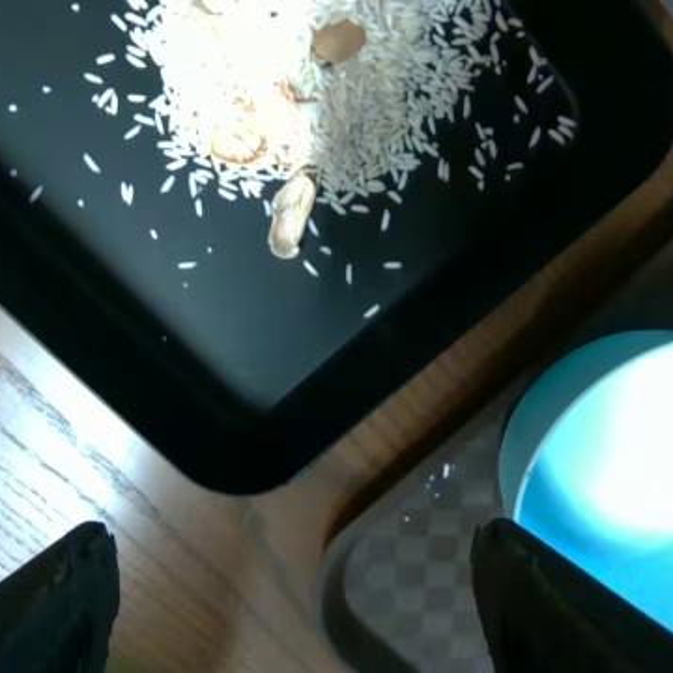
Compared with the fingertips, the black tray at x=242, y=365 sits off to the side by 1.7 cm to the left.
Projected onto the approach axis, the distance from the fingertips to the black tray at x=242, y=365 comes to 12.6 cm.
